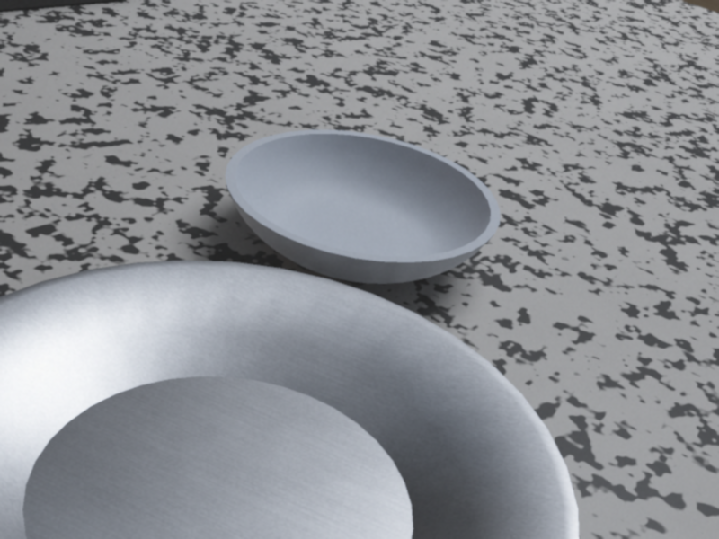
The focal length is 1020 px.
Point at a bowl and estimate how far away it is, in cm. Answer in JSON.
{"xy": [360, 205], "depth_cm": 34.2}
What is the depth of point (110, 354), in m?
0.245
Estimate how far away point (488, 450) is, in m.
0.230
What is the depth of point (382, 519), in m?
0.219
